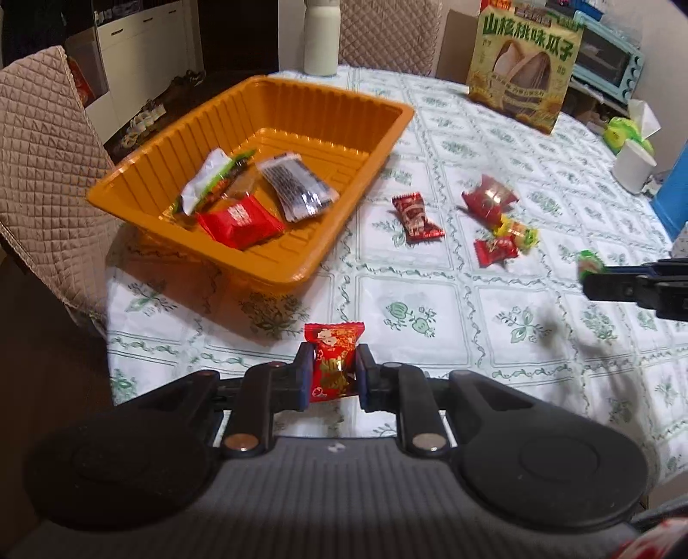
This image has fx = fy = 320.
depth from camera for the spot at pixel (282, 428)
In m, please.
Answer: 0.173
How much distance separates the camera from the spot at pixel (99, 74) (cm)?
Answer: 129.4
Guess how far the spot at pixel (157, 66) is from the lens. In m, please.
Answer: 1.884
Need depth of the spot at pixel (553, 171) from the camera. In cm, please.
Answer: 39.4
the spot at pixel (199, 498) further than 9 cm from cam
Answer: No
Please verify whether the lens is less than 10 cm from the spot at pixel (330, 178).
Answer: No
